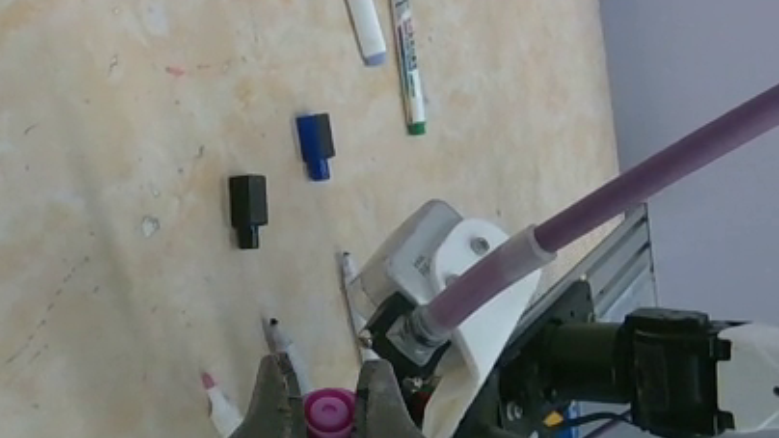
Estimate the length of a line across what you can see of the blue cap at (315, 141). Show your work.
Physical size ≈ 3.3 cm
Edge pixels: (310, 113), (322, 180)
Size in pixels = √((322 - 310)² + (180 - 113)²) = 68 px
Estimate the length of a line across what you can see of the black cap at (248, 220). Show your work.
Physical size ≈ 3.3 cm
Edge pixels: (246, 174), (250, 247)
Size in pixels = √((250 - 246)² + (247 - 174)²) = 73 px
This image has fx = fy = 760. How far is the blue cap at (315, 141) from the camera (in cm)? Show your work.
Distance = focal length × physical size / size in pixels = 760 × 3.3 / 68 = 36.9 cm
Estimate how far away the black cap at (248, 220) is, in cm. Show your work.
Distance = focal length × physical size / size in pixels = 760 × 3.3 / 73 = 34.4 cm
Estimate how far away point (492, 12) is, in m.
0.550
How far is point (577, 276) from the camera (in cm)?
67.3
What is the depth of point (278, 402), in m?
0.115
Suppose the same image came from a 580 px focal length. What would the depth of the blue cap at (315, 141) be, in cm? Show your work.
Distance = focal length × physical size / size in pixels = 580 × 3.3 / 68 = 28.1 cm
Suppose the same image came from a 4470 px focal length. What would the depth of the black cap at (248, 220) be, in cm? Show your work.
Distance = focal length × physical size / size in pixels = 4470 × 3.3 / 73 = 202.1 cm
